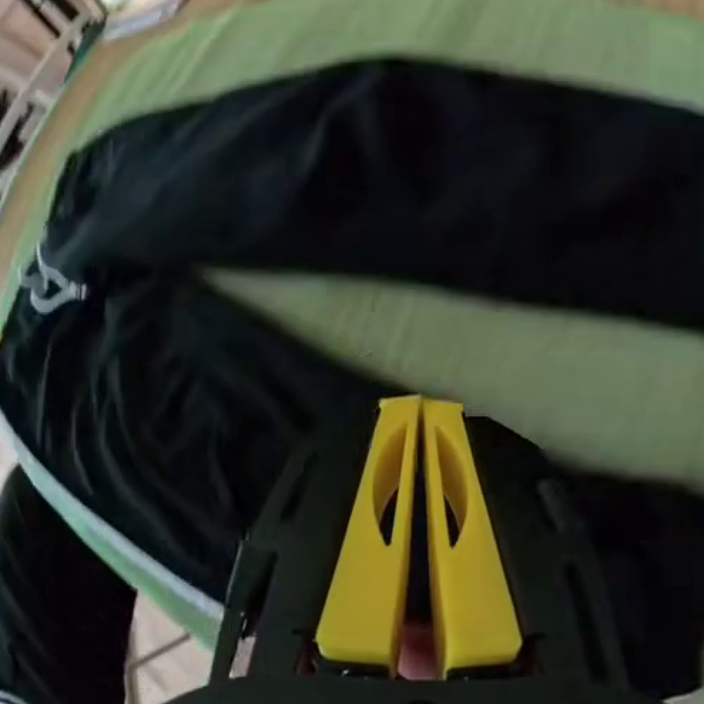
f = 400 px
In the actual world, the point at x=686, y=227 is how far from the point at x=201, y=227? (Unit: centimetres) Around 33.9 centimeters
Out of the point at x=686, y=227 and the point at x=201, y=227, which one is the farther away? The point at x=201, y=227
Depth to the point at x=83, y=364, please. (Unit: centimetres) Around 34.6 centimeters
